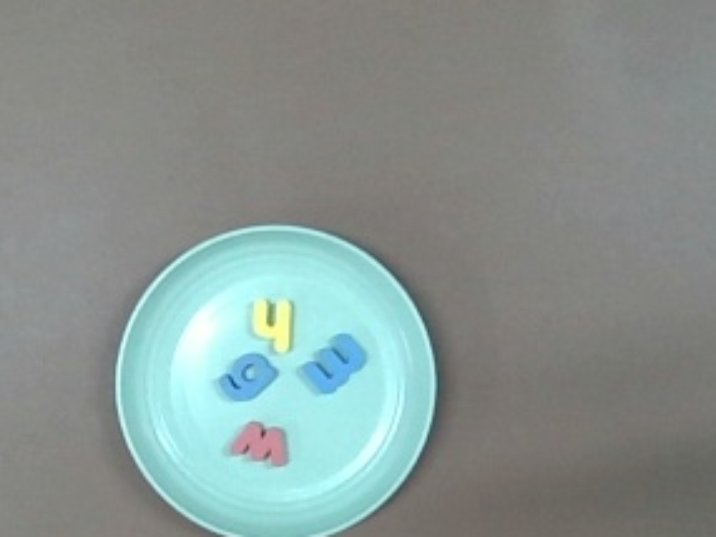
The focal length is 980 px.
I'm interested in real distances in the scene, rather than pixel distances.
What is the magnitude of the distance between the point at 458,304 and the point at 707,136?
19.4 cm

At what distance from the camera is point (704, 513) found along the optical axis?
2.120ft

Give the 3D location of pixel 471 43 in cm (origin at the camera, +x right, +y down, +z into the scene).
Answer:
(7.1, -14.1, 64.8)

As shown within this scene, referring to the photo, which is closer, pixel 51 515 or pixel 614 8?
pixel 51 515

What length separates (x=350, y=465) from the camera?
2.046 feet

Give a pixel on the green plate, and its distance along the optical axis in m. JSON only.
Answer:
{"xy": [184, 470], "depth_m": 0.612}

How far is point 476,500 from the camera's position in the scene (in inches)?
25.00

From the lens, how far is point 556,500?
2.097 feet

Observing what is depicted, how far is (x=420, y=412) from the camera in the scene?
61.3cm

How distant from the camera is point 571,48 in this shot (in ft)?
2.143

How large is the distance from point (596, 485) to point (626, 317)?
0.369ft

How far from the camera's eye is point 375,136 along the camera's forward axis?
0.641m

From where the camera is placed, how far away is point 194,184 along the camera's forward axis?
63.1 cm

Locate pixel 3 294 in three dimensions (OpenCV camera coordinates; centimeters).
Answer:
(-22.8, 1.7, 61.9)

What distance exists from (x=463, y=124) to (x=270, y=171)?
127 millimetres

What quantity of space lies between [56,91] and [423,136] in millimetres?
235
